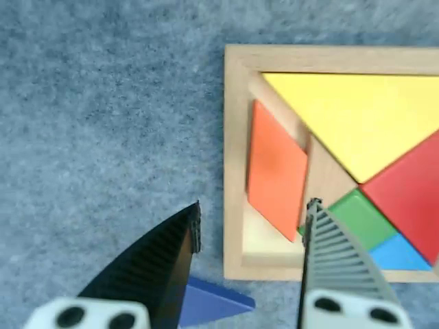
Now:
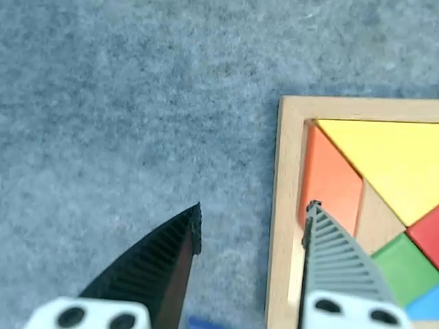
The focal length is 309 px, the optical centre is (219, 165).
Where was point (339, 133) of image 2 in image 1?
[288, 88]
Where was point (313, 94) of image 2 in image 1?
[261, 43]
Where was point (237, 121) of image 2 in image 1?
[181, 72]
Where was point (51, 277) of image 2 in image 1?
[14, 229]
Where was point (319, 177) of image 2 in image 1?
[267, 133]
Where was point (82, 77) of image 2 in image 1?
[9, 25]
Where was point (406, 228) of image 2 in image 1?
[358, 185]
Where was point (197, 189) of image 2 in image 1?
[146, 145]
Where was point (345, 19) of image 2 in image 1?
out of view
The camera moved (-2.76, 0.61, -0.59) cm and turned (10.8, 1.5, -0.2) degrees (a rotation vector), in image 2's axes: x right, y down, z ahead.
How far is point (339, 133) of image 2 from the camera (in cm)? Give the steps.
In image 1: (288, 88)
Lens distortion: small
Without the rotation = (288, 88) rotated by (-10.8, -1.5, 0.2) degrees = (278, 148)
Parallax in x = 278 - 339 = -61 px
Pixels from centre = 278 - 219 = 59 px
Depth = (focal length × move right - pixels from centre × move ahead) / parallax = (309 × (-2.76) - 59 × (-0.59)) / (-61) = (-852.84 - (-34.81)) / (-61) = -818.03 / (-61) = 13.4 cm
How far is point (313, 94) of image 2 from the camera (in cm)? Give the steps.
In image 1: (261, 43)
Lens distortion: small
Without the rotation = (261, 43) rotated by (-10.8, -1.5, 0.2) degrees = (251, 107)
Parallax in x = 251 - 313 = -62 px
Pixels from centre = 251 - 219 = 32 px
Depth = (focal length × move right - pixels from centre × move ahead) / parallax = (309 × (-2.76) - 32 × (-0.59)) / (-62) = (-852.84 - (-18.88)) / (-62) = -833.96 / (-62) = 13.5 cm
